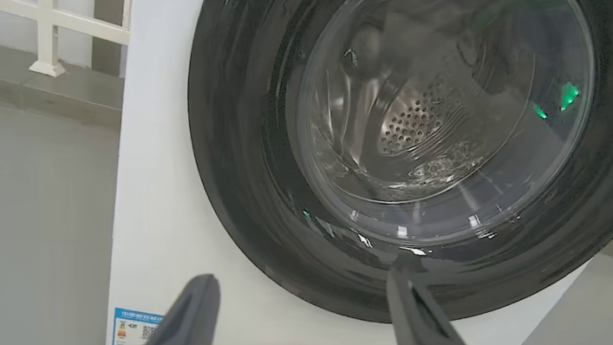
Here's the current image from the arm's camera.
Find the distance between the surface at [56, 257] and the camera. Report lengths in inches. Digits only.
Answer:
28.0
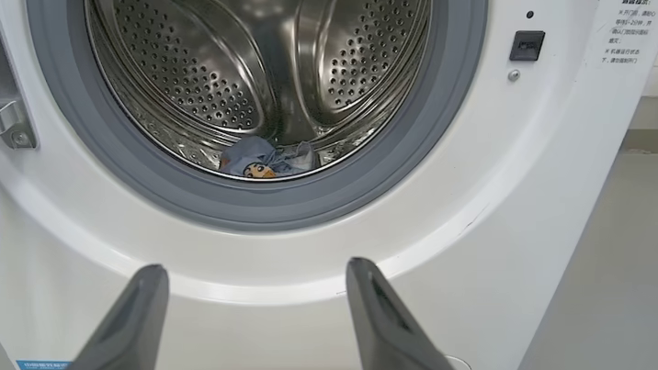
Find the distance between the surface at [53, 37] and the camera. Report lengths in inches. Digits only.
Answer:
11.8
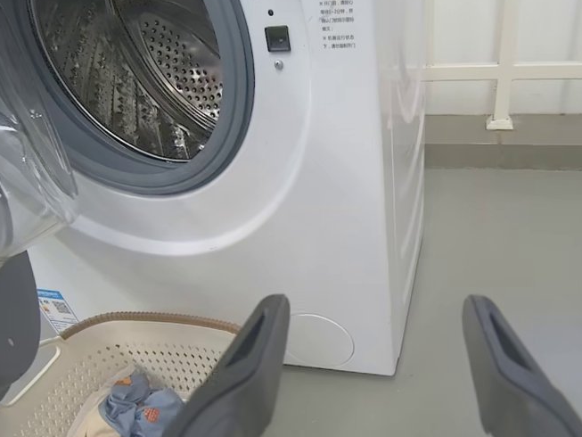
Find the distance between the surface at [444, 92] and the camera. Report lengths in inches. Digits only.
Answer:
48.9
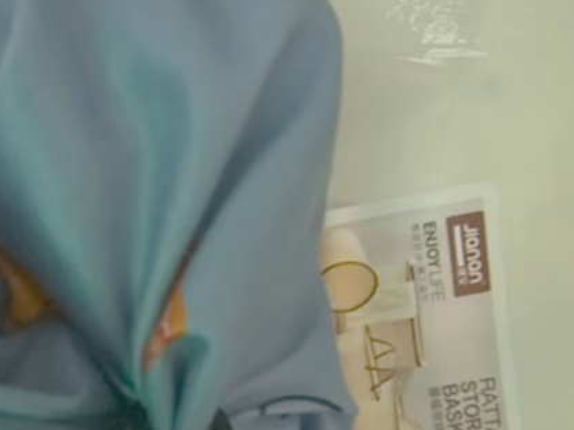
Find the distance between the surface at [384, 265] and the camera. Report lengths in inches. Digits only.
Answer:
5.3
